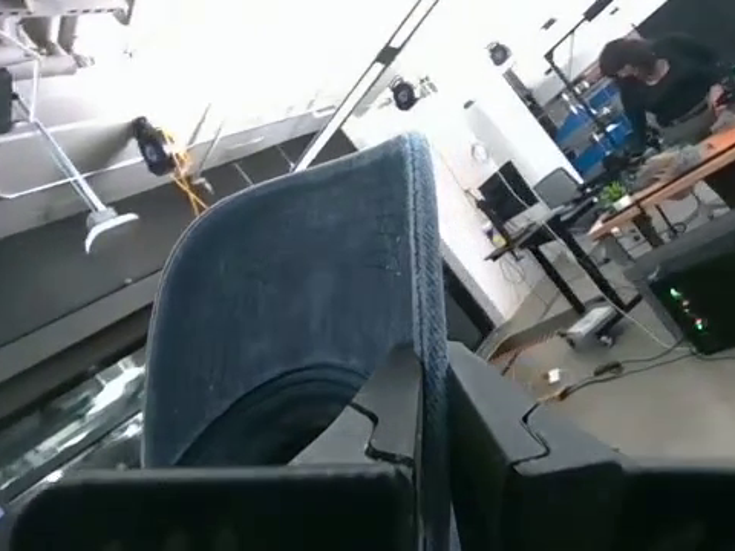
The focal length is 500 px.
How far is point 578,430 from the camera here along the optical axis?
0.213ft

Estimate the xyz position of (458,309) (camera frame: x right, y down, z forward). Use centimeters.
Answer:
(106.7, 40.3, 576.3)

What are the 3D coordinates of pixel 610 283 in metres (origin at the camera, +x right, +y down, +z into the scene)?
(1.836, 0.065, 3.674)

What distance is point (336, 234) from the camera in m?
0.15

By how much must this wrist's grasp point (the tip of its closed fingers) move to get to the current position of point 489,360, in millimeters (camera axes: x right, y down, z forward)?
(1263, 872, 5042)

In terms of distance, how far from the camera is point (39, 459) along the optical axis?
3.18 meters

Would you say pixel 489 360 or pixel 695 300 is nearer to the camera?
pixel 695 300

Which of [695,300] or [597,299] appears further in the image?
[597,299]

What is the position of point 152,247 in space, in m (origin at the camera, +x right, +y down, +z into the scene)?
(-1.727, -0.227, 4.046)

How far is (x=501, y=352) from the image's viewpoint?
16.767 feet

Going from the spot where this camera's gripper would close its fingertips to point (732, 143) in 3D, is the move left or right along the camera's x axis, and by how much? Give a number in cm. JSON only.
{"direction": "right", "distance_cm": 170.2}

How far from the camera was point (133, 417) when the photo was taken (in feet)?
11.82

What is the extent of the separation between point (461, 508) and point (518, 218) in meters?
3.88

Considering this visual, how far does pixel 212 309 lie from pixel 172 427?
4.0cm

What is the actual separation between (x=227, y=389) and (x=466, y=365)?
0.311 ft

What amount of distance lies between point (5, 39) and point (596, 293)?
423.8 centimetres

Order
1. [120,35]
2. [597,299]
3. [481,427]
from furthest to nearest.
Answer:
1. [597,299]
2. [120,35]
3. [481,427]

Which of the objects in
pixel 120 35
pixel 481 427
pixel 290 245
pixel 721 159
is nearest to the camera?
pixel 481 427

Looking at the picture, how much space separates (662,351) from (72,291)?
3909mm

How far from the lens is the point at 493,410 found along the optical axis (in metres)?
0.07

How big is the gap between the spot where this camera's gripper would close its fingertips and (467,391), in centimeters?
3.1

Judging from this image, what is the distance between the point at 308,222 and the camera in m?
0.16

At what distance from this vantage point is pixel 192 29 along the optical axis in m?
3.03

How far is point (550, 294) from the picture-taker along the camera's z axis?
5355 mm

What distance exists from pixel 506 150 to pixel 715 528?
5.25 m

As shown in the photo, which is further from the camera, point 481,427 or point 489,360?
point 489,360

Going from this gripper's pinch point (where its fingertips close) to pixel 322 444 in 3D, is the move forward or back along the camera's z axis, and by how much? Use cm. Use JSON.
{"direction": "back", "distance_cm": 4.6}
